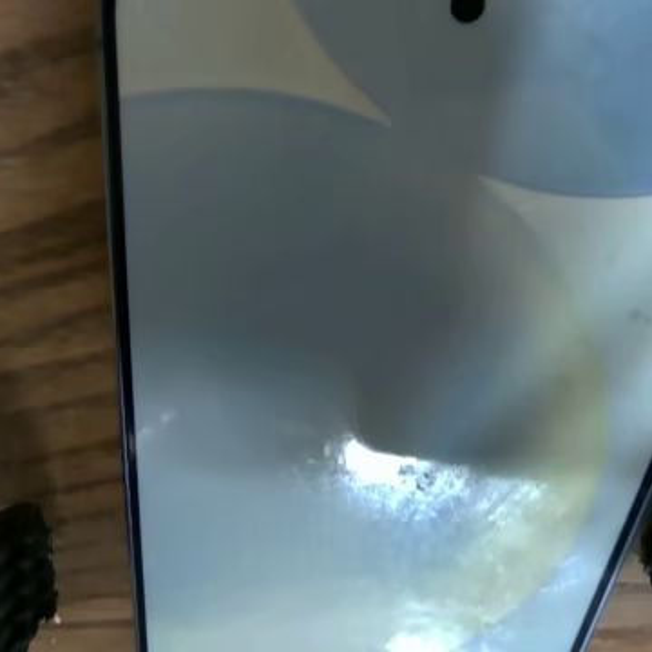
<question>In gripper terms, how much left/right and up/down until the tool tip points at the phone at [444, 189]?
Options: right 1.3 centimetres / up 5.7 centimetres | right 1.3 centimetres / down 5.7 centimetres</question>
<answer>right 1.3 centimetres / up 5.7 centimetres</answer>
